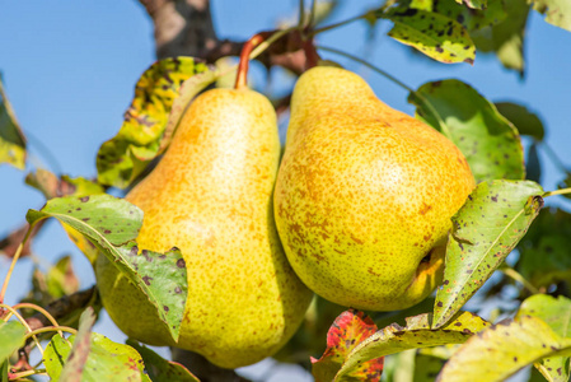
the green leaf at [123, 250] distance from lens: 32.1 centimetres
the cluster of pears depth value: 33.9 centimetres
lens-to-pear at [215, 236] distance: 34.7 centimetres
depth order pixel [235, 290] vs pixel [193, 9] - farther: Pixel [193, 9]
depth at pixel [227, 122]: 38.0 centimetres
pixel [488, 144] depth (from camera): 38.1 centimetres
